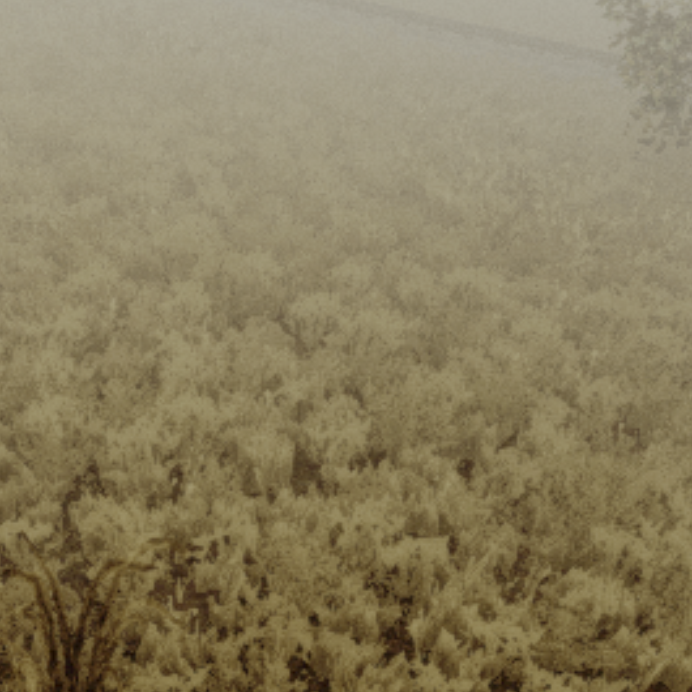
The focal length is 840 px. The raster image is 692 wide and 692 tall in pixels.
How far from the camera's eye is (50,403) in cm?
610

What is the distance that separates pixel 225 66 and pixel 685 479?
51.1 ft

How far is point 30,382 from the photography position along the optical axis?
7.02 metres

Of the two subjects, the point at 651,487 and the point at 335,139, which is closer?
the point at 651,487

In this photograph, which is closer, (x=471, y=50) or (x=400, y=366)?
(x=400, y=366)

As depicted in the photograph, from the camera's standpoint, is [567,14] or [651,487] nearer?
[651,487]

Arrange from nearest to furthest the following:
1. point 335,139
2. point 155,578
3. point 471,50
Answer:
point 155,578
point 335,139
point 471,50

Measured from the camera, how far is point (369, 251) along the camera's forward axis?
11.2 m

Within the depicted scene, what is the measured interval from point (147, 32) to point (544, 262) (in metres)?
12.4

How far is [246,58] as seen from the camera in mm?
20327

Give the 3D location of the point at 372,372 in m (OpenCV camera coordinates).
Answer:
(0.25, 0.30, 8.14)

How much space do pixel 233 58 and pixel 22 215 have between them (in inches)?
427

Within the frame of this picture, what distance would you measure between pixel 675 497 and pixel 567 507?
0.84 m

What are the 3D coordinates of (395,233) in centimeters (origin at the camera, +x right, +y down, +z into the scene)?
(63, -133, 1113)

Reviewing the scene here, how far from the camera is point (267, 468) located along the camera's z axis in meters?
6.42

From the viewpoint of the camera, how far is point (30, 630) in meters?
4.35

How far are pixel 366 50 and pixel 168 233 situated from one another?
1668 centimetres

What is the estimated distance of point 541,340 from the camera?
27.9 ft

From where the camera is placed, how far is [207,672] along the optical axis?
14.9 ft

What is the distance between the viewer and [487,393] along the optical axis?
741 cm

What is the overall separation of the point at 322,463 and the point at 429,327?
2.33 m

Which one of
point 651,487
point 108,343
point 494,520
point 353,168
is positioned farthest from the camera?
point 353,168
